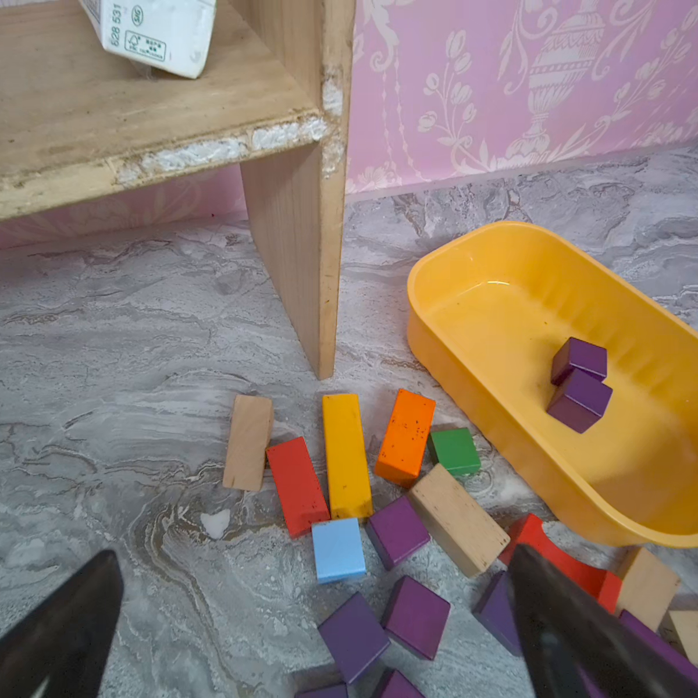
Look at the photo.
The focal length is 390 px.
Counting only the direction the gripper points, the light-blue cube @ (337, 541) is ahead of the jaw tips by 10.4 cm.
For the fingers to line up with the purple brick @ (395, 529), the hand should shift 5.1 cm to the right.
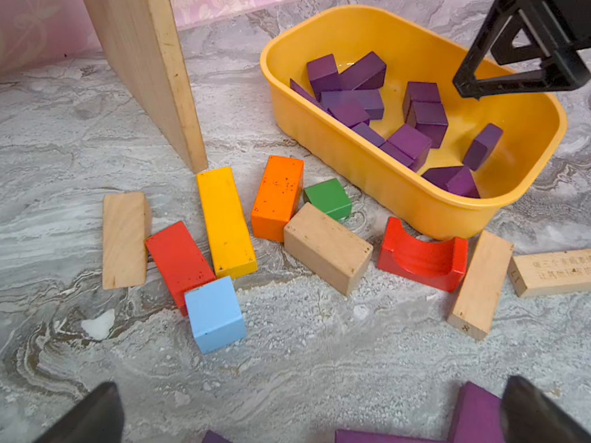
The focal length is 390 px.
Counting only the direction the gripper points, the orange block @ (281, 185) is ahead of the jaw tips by 20.3 cm.
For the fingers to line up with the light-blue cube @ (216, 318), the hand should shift 5.9 cm to the left.
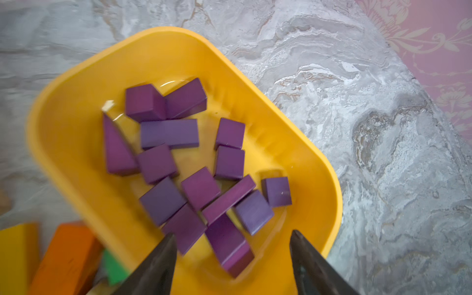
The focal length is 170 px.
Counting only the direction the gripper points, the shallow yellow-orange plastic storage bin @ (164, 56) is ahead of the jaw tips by 13.9 cm.
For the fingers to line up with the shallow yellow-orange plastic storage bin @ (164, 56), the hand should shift 7.5 cm to the left.
